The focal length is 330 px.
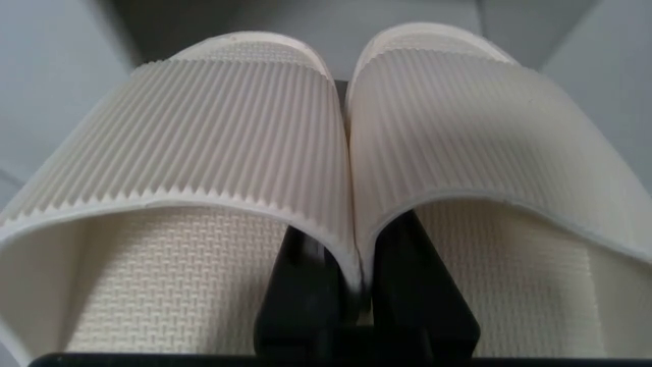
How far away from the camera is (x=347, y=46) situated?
28.9cm

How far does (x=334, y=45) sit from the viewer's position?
289mm

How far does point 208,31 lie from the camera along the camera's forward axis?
306mm

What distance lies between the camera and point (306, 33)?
29.8 centimetres

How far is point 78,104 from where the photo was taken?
24.8cm
